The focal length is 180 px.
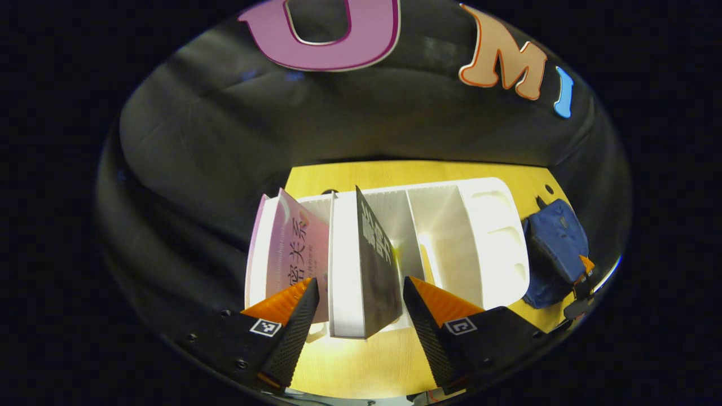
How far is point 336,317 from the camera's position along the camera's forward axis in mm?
103

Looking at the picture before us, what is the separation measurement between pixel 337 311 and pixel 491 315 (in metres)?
0.099

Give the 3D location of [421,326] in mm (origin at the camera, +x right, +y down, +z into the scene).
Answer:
(38, 86, 87)

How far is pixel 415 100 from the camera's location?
25.6cm

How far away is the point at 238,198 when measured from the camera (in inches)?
16.49

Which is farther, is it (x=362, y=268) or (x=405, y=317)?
(x=405, y=317)

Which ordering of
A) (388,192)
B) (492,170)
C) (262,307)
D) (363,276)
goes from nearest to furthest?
1. (262,307)
2. (363,276)
3. (388,192)
4. (492,170)

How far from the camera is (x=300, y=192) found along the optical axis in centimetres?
43.2

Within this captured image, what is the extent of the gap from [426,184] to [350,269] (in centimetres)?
16.9

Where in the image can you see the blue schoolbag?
[555,248]

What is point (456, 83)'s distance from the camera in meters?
0.212

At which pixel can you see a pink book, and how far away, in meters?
(296, 248), 0.167 meters

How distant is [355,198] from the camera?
0.541 feet

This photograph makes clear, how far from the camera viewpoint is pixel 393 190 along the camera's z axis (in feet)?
0.754

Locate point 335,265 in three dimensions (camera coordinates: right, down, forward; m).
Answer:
(-0.019, 0.050, 0.129)

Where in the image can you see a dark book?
[375, 265]

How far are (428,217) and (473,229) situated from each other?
111mm

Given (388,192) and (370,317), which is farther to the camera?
(388,192)

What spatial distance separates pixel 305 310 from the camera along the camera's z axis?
103 millimetres

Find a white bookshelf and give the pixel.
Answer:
[491, 237]

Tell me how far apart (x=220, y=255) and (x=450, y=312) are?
660mm
